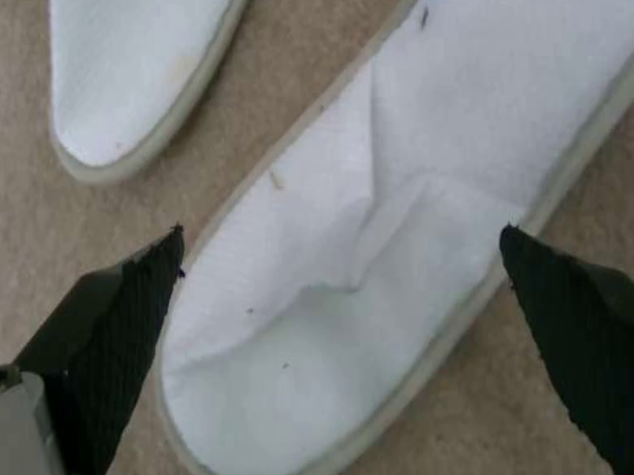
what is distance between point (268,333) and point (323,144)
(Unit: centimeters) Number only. 6.5
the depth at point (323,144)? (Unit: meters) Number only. 0.161
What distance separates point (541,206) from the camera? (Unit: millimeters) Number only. 143
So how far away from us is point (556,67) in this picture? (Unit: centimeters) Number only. 13.1
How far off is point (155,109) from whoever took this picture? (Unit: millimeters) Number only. 195
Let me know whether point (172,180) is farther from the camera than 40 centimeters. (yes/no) No
